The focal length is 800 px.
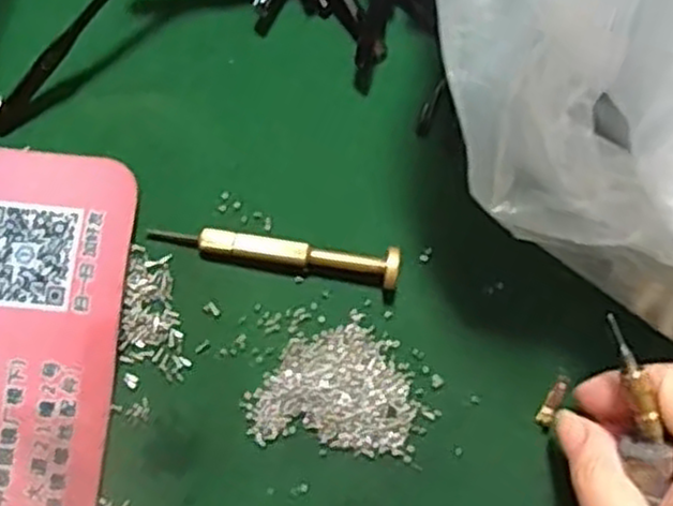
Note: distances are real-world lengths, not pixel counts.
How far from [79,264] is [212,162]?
0.208ft

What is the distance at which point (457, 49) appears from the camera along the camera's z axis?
22.7cm

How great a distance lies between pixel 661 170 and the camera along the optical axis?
0.222 metres

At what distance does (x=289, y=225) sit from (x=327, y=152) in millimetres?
33

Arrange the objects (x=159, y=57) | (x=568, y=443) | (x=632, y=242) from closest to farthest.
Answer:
(x=632, y=242), (x=568, y=443), (x=159, y=57)

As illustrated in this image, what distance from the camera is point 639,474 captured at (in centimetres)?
26.1

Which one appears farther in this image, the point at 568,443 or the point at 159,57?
the point at 159,57

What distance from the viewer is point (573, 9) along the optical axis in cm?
19.7

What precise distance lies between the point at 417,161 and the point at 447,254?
3.8cm

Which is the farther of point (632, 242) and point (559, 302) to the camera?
point (559, 302)

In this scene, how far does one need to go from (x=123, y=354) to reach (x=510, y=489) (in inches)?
5.87

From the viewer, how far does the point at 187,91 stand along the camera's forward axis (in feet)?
1.015

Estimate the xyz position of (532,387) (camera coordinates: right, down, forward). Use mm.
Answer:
(72, 49, 311)

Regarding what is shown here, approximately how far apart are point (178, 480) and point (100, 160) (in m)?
0.122

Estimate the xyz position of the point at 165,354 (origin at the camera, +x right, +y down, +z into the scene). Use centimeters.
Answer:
(-6.4, 3.7, 29.6)

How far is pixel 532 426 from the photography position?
1.011ft

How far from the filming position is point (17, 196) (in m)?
0.293

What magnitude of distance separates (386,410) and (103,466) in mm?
104

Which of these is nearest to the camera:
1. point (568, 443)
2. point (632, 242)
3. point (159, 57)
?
point (632, 242)

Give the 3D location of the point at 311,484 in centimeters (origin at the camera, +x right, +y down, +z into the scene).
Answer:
(-1.0, 8.3, 29.9)

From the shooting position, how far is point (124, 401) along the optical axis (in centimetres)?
29.3

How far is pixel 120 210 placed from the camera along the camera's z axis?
0.295 metres

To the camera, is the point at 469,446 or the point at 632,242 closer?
the point at 632,242
